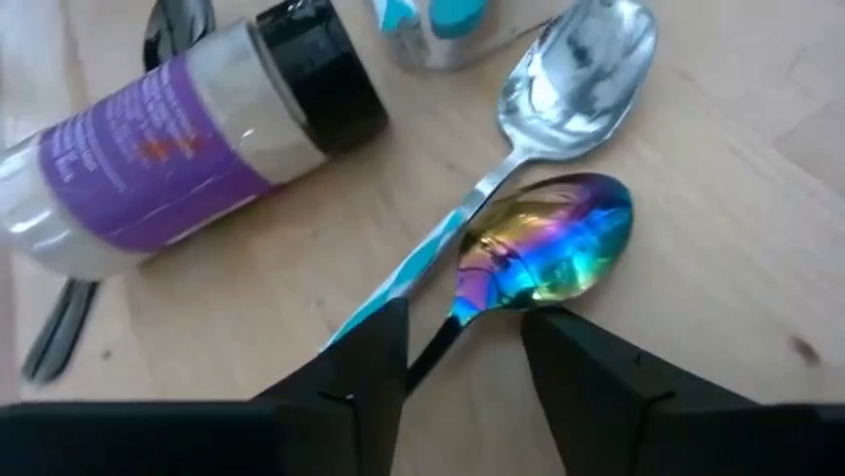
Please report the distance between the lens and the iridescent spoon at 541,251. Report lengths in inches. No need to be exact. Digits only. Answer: 4
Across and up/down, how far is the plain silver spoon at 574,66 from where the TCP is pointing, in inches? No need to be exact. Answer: 1 to the right, 2 up
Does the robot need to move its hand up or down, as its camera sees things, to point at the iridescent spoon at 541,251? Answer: up
